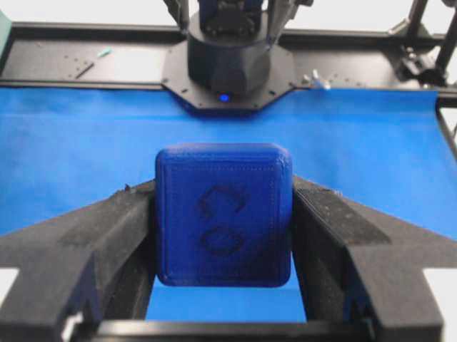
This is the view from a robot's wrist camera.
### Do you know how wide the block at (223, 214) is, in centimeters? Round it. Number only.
4

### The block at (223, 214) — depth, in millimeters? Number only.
130

